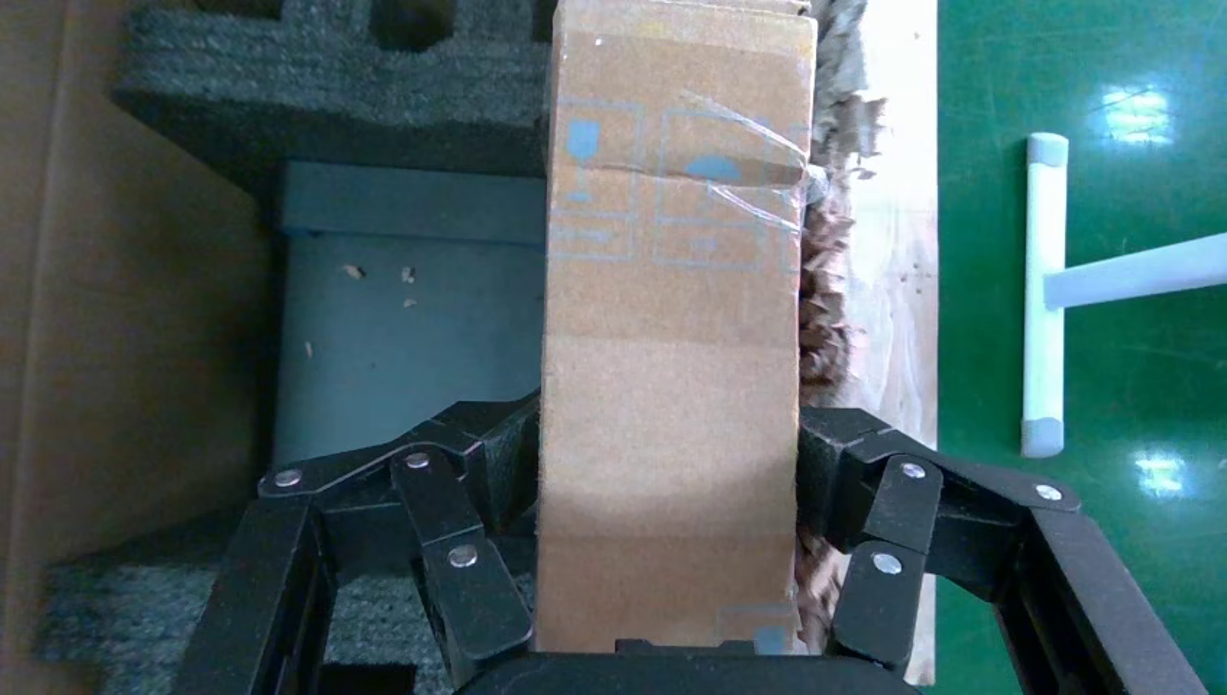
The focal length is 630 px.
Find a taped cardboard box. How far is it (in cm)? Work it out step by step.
Pixel: (683, 76)
Edges: (546, 320), (795, 329)
Size in pixels = √((795 - 546)² + (329 - 320)²) = 249 px
Real size ≈ 5.0 cm
Depth = focal length · real size / size in pixels = 630 · 5.0 / 249 = 12.7 cm
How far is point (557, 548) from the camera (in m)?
0.123
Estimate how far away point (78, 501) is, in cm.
28.9
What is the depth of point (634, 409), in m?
0.124
